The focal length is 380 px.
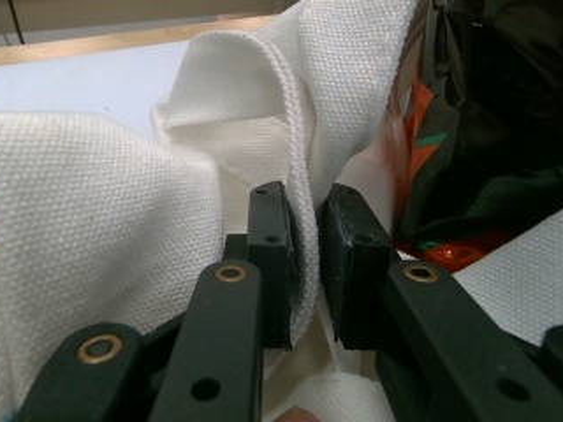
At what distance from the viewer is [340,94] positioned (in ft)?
0.308

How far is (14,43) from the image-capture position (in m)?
1.171

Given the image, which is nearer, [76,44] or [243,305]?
[243,305]

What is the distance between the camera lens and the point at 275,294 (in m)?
0.077

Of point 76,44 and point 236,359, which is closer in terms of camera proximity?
point 236,359

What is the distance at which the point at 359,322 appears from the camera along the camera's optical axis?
81 millimetres

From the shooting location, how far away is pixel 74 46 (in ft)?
1.140

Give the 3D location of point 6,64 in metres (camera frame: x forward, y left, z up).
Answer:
(0.309, 0.232, 0.124)

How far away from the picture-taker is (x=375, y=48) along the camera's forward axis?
0.095 metres

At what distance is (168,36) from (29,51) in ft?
0.427

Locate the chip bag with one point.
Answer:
(507,106)

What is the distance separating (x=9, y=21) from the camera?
3.702 ft

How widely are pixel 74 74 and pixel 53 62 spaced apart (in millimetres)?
30

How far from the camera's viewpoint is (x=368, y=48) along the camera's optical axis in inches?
3.73

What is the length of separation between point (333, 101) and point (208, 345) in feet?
0.213

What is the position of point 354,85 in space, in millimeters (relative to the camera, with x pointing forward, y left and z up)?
(94, -18, 31)
